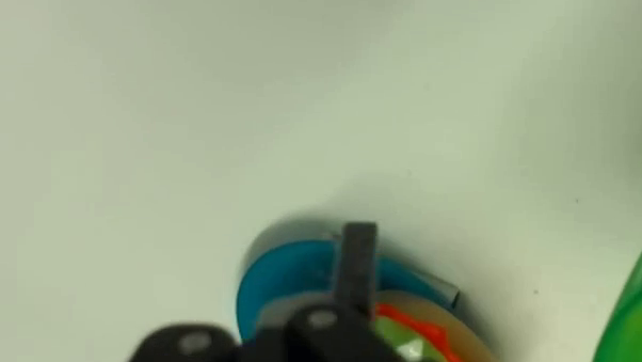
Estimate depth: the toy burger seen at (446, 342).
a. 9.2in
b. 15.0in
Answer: a.
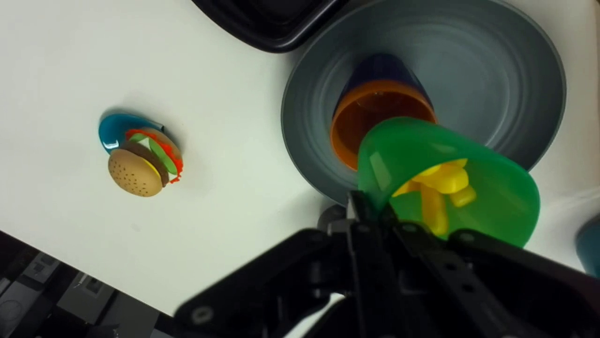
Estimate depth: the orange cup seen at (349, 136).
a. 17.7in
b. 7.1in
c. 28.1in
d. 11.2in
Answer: d.
